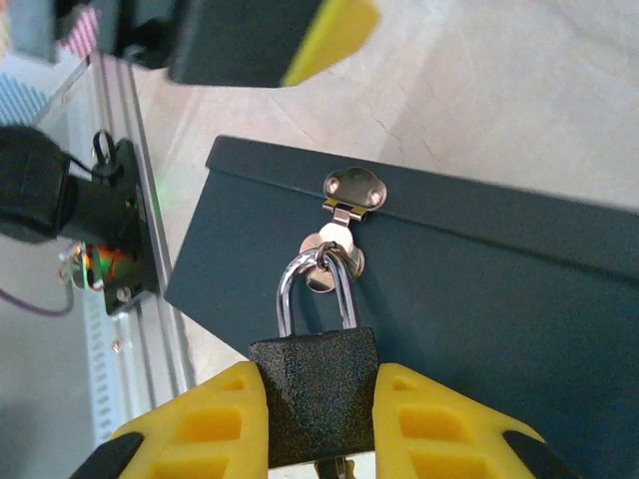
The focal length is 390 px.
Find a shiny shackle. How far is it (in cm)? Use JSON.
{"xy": [324, 256], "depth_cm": 11.5}
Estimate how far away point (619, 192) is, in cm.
20.0
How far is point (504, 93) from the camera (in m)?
0.242
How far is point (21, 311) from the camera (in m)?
0.503
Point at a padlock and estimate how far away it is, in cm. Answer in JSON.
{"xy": [318, 376], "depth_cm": 8.5}
